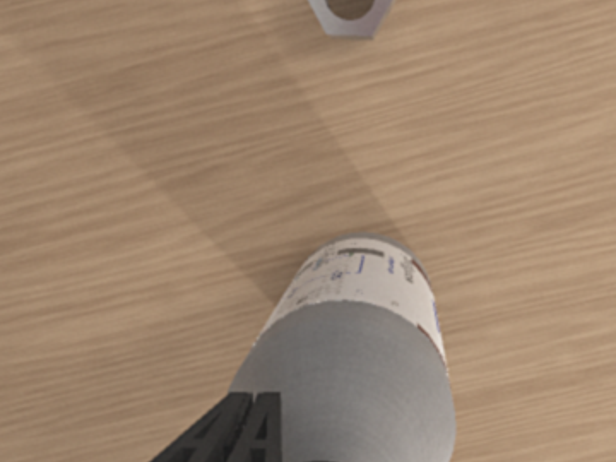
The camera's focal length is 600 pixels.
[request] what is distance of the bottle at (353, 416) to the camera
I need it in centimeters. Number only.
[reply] 14.3
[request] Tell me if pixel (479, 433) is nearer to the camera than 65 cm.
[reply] yes
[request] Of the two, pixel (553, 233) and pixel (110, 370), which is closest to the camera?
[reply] pixel (553, 233)
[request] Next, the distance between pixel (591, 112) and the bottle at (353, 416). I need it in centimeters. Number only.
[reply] 18.8
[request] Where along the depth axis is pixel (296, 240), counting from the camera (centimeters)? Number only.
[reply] 28.7
